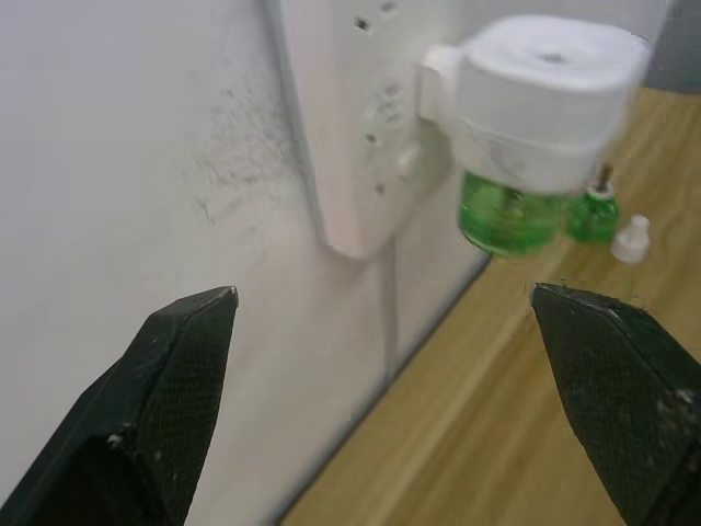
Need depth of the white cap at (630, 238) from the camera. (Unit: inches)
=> 15.5 inches.
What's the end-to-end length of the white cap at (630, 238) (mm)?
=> 47 millimetres.
